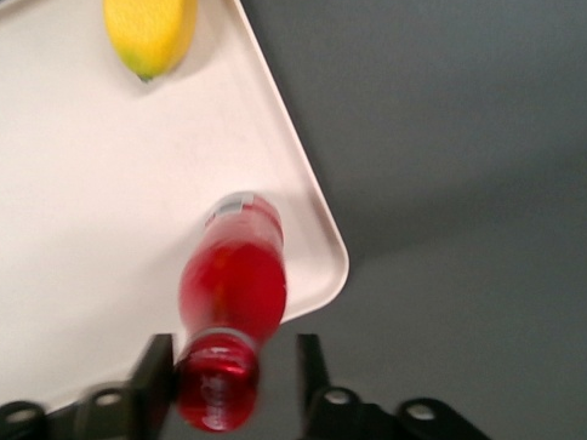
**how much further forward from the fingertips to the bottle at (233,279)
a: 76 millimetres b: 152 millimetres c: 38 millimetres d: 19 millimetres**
c

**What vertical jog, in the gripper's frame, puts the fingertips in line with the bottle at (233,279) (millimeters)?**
15 millimetres up.

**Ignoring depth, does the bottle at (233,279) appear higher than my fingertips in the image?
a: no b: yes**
b

